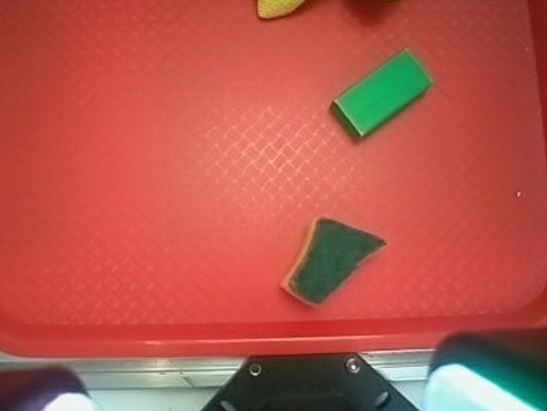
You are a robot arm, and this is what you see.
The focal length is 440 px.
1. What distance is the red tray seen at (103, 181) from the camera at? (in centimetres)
It's roughly 29.4 cm from the lens.
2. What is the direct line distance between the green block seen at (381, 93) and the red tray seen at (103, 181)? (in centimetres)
approx 19.1 cm
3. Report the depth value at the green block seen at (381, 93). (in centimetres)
29.2 cm from the camera.
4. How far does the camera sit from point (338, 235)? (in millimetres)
Roughly 263 mm.
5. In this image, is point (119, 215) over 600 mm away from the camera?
No.
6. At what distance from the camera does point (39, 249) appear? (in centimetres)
I'd estimate 28.6 cm.
